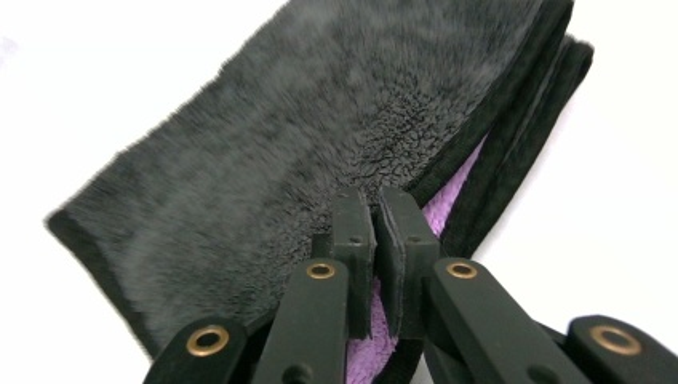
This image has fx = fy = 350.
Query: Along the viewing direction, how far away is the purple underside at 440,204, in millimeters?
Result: 135 millimeters
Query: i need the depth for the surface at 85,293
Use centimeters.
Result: 16.2 centimeters
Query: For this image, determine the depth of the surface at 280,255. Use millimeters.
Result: 136 millimeters
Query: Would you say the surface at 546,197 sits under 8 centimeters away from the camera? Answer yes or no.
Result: No
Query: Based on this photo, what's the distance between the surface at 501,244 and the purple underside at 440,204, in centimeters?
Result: 2.7 centimeters
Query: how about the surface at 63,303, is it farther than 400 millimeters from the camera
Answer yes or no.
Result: No
